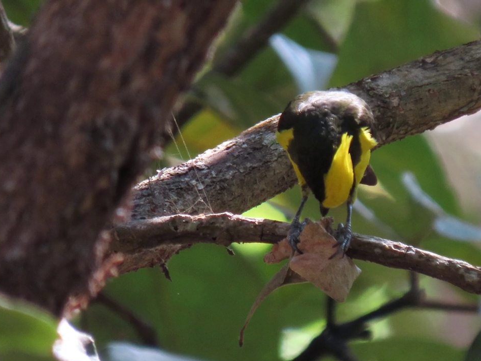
Does the thin branch at pixel (129, 319) lie beyond 100 cm of the camera? -> no
Let me know how far beyond the dry curled leaf at pixel (309, 266) the spot at (303, 140) sits along the viewing direction. No need to be exact. -> approximately 10 cm
Which sits further from the lens, the spot at (389, 250) or the spot at (257, 191)? -> the spot at (257, 191)
What is the distance between the camera and the spot at (468, 64)? No need to be exact. -> approximately 55 cm
